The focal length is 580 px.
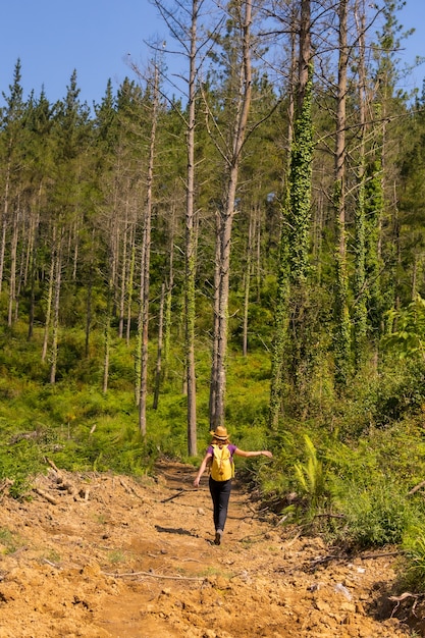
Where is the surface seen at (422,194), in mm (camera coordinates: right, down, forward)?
(12653, -7524, 34969)

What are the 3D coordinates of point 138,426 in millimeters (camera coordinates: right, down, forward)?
(-3113, 4499, 24281)

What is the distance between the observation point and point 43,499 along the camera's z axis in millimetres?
8016

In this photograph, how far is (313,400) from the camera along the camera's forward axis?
13.0 meters

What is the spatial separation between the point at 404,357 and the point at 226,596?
7425 millimetres

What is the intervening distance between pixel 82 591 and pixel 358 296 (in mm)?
14117

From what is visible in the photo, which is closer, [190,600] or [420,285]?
[190,600]

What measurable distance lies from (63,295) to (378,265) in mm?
26042

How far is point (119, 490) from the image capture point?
33.1 ft

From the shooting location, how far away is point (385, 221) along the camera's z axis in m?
39.6

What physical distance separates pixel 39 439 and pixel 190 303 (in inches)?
371

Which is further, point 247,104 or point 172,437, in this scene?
point 172,437

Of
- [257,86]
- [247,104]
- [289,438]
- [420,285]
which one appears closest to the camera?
[289,438]

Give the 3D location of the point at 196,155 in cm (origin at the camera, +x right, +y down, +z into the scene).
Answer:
(-97, -973, 3450)

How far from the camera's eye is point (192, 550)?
7504 millimetres

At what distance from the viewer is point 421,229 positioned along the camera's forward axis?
3584cm

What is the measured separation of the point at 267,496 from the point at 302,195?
8.09 m

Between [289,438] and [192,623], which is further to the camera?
[289,438]

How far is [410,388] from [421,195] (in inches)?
1052

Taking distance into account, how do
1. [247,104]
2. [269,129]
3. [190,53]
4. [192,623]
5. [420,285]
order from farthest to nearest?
[420,285] > [269,129] > [190,53] > [247,104] > [192,623]

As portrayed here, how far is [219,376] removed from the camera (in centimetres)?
1469

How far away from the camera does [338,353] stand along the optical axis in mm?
15820

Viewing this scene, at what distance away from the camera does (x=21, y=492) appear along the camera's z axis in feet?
25.2
